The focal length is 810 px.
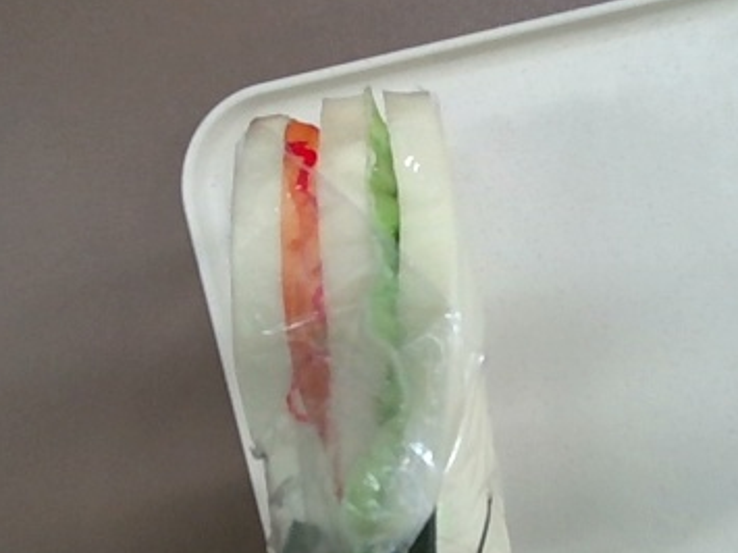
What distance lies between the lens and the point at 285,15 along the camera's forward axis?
0.271 metres

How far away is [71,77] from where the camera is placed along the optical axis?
287 millimetres

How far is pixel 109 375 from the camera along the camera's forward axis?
29.9cm

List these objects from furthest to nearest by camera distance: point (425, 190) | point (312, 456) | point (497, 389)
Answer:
point (497, 389), point (425, 190), point (312, 456)

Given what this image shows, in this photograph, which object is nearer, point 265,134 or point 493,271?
point 265,134

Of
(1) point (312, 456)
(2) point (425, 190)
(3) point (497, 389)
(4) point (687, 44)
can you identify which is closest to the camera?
(1) point (312, 456)

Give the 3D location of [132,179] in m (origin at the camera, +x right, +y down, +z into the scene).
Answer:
(-0.082, -0.034, 0.288)

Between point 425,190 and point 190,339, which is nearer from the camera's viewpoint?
point 425,190

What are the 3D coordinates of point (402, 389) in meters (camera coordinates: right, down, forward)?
(0.007, 0.022, 0.155)

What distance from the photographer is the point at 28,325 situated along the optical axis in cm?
30.2

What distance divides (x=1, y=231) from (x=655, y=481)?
0.809ft

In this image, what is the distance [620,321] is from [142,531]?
0.623ft

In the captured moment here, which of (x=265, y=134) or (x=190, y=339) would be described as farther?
(x=190, y=339)

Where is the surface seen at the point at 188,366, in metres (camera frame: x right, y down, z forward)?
(-0.064, 0.032, 0.293)

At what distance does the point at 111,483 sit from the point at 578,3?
0.773 ft

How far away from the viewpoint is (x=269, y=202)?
0.614ft

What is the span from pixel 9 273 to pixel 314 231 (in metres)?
0.169

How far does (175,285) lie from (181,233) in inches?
0.73

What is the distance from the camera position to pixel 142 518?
304 mm

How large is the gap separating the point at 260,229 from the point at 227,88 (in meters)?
0.110

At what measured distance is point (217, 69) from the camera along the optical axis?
0.910 ft

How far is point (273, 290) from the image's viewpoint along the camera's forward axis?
0.174 meters

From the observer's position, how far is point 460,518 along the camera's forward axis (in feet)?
0.502
